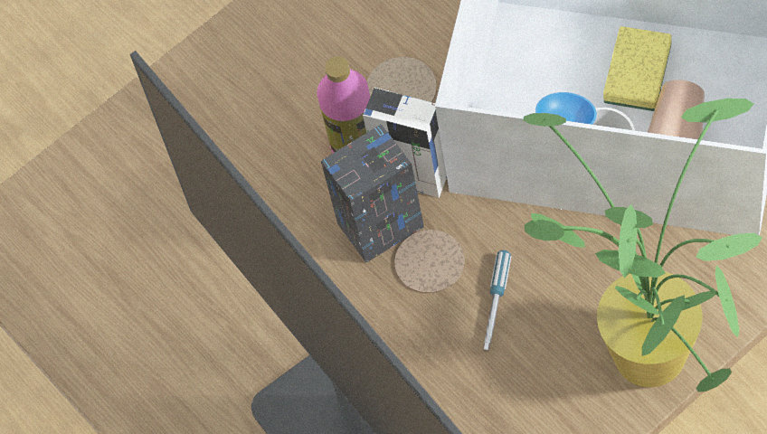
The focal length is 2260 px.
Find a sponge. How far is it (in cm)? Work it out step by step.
Position in the image: (637, 68)
Endpoints: (611, 62), (664, 74)
Span in the image = sqrt((664 - 611)^2 + (74 - 62)^2) = 54 px
Actual span ≈ 7.1 cm
Distance from the camera = focal length * actual span / span in the image = 2260 * 7.1 / 54 = 297.1 cm
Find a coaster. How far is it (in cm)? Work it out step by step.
Position in the image: (430, 261)
Endpoints: (395, 261), (463, 261)
Span in the image = 463 - 395 = 68 px
Actual span ≈ 8.7 cm
Distance from the camera = focal length * actual span / span in the image = 2260 * 8.7 / 68 = 289.1 cm
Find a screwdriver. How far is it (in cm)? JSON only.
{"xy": [497, 292], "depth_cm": 283.4}
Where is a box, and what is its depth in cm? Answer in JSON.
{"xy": [373, 193], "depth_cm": 275.9}
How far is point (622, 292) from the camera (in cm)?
258.9
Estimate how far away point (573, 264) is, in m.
2.86
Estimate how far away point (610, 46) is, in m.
3.00
